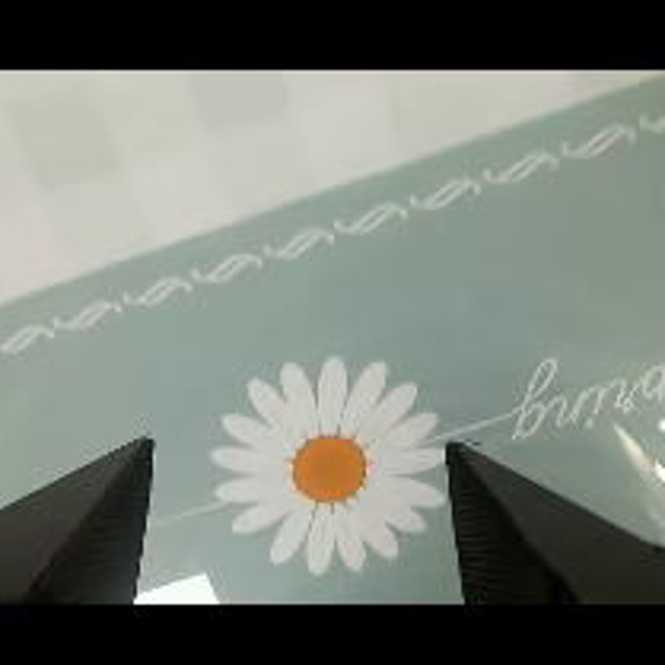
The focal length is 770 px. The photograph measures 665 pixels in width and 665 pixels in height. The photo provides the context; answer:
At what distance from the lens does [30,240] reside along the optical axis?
0.34 metres

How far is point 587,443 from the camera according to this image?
392mm

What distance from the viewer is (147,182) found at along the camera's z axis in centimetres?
33.7

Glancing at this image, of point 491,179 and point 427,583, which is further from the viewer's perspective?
point 427,583

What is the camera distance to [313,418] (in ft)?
1.24

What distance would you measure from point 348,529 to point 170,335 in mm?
138

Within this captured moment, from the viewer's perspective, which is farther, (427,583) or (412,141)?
(427,583)

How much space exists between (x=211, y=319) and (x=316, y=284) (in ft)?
0.17

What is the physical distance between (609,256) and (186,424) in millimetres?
217

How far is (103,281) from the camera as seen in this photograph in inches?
13.74

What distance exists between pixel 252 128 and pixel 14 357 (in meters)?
0.16

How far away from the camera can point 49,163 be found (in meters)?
0.33

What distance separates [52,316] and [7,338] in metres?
0.02

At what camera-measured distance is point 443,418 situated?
382 millimetres

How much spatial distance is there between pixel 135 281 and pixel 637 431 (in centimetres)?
26.0

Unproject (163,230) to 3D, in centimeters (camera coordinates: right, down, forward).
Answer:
(-7.6, -4.6, 34.4)

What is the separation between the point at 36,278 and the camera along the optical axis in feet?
1.14

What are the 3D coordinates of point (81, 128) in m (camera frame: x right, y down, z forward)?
(-0.108, -0.088, 0.328)

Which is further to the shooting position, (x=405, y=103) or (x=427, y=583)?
(x=427, y=583)

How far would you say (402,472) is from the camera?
1.280 ft

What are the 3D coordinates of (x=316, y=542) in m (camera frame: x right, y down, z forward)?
(-0.008, 0.110, 0.399)
